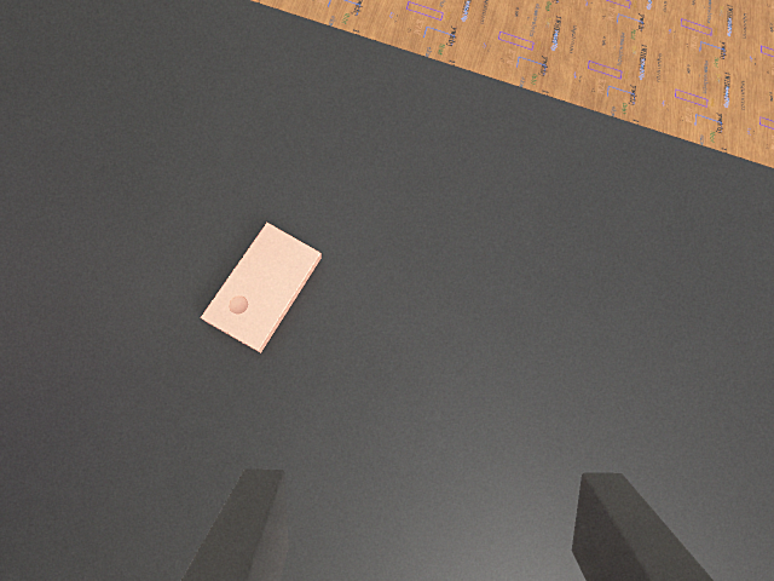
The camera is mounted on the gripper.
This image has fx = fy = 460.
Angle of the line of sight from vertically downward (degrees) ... 17
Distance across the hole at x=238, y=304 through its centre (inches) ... 0.4
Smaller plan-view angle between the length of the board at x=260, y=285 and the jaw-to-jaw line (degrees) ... 62
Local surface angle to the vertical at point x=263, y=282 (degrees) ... 90
